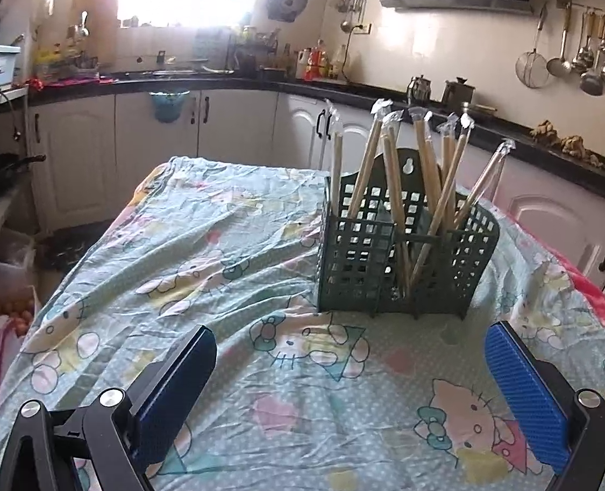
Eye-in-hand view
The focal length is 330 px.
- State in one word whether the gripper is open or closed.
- Open
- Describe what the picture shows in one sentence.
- An open gripper with blue pads faces a dark green slotted holder of plastic-wrapped sticks on a table covered with a light blue Hello Kitty cloth, with kitchen counters and white cabinets behind it.
- How far does the dark green slotted utensil caddy @ (403, 255) sit from pixel (306, 302)?
- Approximately 10.9cm
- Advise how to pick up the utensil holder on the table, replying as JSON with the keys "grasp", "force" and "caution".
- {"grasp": "pinch the holder's body or its rim, clear of the sticks", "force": "gentle to moderate", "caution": "keep it upright so the sticks do not fall out"}
- In this picture, how far from the camera is the dark green slotted utensil caddy @ (403, 255)?
- Approximately 31.0cm
- What distance is pixel (281, 365) from the camera at?
- Approximately 26.5cm
